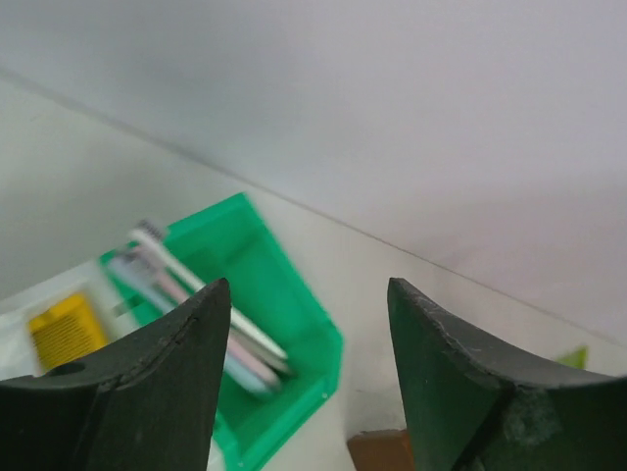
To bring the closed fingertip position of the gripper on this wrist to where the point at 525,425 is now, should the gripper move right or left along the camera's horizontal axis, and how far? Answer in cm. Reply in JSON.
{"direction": "right", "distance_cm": 2.9}

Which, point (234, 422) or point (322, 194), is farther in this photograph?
point (322, 194)

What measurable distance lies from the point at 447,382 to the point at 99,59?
0.34m

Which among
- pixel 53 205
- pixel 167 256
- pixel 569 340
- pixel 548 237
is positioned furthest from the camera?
pixel 569 340

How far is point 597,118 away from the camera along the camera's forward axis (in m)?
0.32

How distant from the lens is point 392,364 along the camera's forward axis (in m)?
0.44

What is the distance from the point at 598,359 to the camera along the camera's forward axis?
64.7 cm

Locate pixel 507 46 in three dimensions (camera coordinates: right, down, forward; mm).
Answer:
(129, -125, 277)

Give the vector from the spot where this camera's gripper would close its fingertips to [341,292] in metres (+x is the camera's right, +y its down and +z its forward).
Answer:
(0.031, 0.042, 0.293)

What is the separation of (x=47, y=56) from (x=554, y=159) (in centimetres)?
41.8

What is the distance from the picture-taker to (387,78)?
0.31 m

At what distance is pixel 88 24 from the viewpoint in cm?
29.0

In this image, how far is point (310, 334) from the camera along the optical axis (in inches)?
12.96

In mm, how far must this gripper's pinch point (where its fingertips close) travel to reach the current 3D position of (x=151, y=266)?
152

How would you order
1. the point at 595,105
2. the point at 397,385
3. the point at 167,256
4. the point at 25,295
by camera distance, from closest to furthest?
the point at 25,295
the point at 167,256
the point at 595,105
the point at 397,385

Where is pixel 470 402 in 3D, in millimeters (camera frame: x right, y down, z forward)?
(26, 28, 70)

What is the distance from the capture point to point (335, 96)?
32.5cm

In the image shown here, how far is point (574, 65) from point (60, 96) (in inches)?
15.55

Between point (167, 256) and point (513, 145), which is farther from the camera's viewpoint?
point (513, 145)

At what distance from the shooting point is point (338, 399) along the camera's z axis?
0.39 metres

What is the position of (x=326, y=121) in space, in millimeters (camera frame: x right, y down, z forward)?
(11, -94, 348)

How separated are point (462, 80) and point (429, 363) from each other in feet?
0.86

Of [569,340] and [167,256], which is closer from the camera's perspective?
[167,256]

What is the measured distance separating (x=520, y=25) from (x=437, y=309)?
237 millimetres

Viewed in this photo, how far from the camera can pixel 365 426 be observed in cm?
39.3

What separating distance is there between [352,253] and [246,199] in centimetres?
17.7

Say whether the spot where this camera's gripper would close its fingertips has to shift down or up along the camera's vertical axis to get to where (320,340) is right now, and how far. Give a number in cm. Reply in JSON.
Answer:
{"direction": "down", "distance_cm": 6.2}
